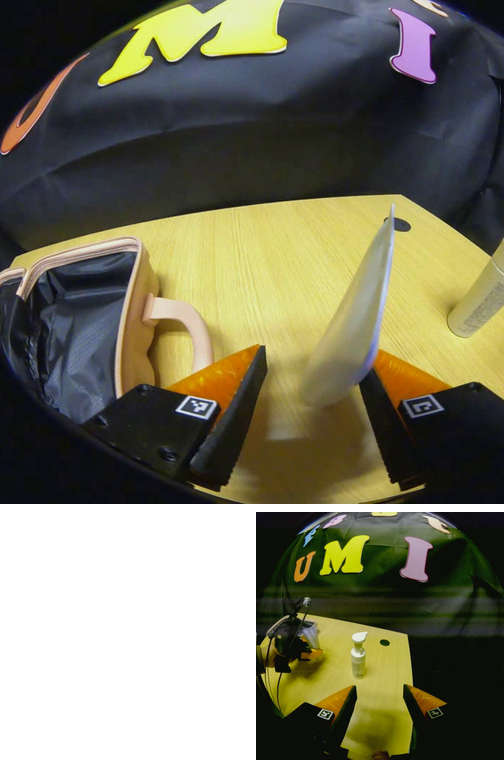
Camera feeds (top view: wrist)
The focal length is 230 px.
Operator: Give the depth of the wooden table near (260,252) relative to the camera.
Robot: roughly 0.311 m
Operator: Tell me which of pixel (196,320) and pixel (454,188) is more distant from the lens.
Robot: pixel (454,188)
Operator: Who's closer to the camera, pixel (390,140) or the pump bottle near (501,270)?
Robot: the pump bottle near (501,270)
Operator: What's the distance from my viewpoint to pixel (482,216)?
Robot: roughly 0.389 m
